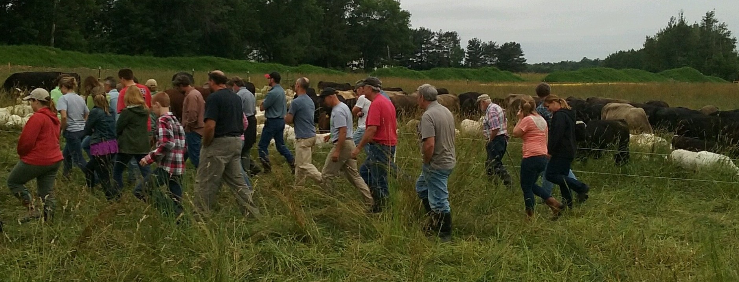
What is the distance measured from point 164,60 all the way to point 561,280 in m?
38.5

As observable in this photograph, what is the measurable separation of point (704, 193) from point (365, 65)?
214ft

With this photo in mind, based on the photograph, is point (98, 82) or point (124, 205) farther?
point (98, 82)

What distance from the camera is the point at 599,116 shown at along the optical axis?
58.9ft

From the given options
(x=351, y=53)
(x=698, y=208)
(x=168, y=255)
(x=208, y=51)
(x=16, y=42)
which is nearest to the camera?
(x=168, y=255)

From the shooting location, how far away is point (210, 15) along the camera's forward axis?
52156mm

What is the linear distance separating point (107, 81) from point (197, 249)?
5.10m

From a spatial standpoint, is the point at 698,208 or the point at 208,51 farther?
the point at 208,51

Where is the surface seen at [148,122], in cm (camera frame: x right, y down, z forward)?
(-267, -22, 811)

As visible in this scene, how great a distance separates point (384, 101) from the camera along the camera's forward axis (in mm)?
7152

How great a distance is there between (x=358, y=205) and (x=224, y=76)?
184 centimetres

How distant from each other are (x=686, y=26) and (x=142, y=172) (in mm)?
77718

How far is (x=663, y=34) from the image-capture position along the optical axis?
256ft

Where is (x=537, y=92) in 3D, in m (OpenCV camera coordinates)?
(2.10, -0.60, 8.39)

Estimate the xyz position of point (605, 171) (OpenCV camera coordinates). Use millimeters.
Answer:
(3647, 471, 10359)

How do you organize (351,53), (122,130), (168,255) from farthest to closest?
(351,53) > (122,130) > (168,255)

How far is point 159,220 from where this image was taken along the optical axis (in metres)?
5.55

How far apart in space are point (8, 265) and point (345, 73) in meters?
41.4

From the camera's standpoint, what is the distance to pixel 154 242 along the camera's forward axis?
17.5ft

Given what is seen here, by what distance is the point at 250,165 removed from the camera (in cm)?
967

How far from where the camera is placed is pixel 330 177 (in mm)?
7730

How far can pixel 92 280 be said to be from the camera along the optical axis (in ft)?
15.5

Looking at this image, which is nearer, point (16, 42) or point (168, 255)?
point (168, 255)
